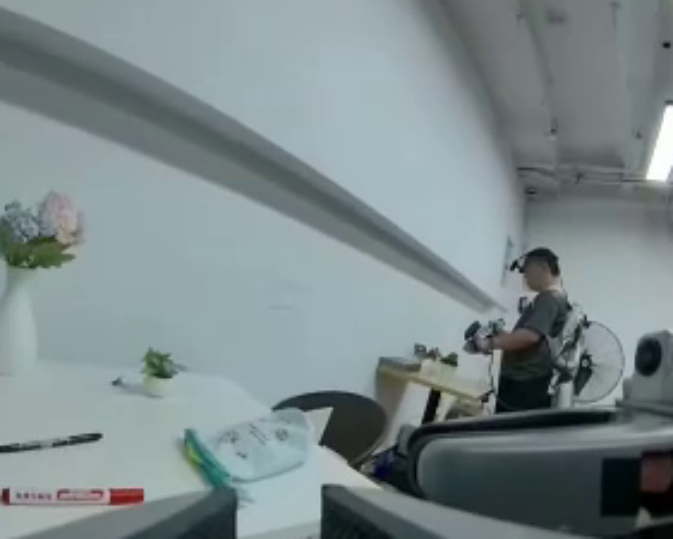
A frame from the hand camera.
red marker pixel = column 70, row 494
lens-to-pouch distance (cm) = 43.2
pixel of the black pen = column 51, row 444
